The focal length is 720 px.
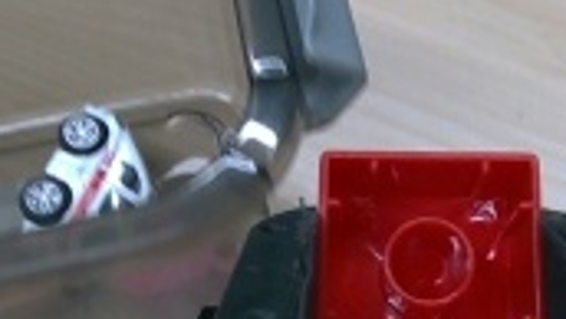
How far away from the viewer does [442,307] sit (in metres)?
0.094

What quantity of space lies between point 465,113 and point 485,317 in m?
0.219

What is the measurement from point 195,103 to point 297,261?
24.4cm

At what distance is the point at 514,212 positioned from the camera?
0.328 ft

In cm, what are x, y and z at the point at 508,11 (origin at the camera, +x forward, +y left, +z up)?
(33.1, -10.6, 6.9)

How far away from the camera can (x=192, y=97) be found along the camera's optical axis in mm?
327

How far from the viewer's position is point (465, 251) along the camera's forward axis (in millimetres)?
96

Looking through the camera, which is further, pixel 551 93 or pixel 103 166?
pixel 551 93

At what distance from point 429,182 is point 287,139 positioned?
0.053 meters

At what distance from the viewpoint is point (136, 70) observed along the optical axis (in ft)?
1.057

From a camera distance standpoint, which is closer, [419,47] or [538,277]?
[538,277]

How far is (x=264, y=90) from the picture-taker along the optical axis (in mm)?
156

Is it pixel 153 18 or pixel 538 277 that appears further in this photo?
pixel 153 18

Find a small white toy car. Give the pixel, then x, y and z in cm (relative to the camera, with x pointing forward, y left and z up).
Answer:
(83, 169), at (26.0, 6.8, -0.4)

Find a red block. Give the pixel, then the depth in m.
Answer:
(429, 261), 0.101 m

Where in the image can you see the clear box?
(261, 73)

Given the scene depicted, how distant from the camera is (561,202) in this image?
27.2 cm

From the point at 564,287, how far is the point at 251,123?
8.4cm

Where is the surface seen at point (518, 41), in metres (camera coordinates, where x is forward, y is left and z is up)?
(0.320, -0.107, 0.054)

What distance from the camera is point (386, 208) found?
4.19 inches
